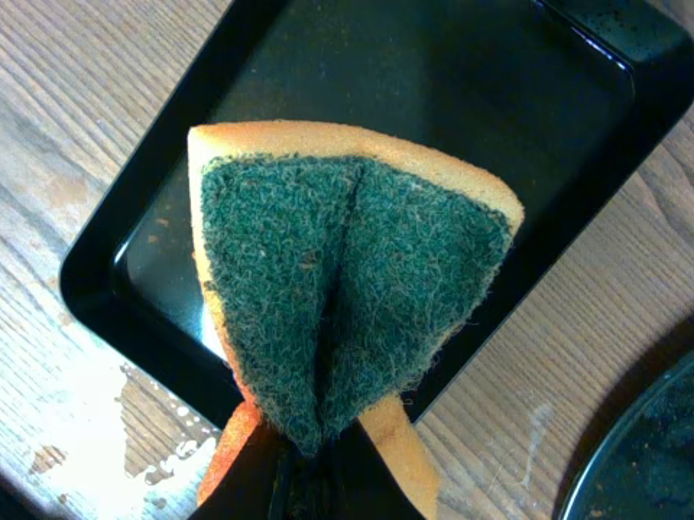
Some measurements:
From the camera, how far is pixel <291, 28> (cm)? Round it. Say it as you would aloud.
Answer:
Twenty-four centimetres
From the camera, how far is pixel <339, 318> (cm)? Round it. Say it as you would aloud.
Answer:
Eight centimetres
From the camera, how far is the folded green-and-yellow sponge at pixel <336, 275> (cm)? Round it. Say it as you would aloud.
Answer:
Seven centimetres
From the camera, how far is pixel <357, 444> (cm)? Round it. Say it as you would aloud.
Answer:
Seven centimetres
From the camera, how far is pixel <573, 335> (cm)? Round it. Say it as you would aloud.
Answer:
Twenty-six centimetres
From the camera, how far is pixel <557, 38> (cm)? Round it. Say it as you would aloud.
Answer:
Twenty-four centimetres
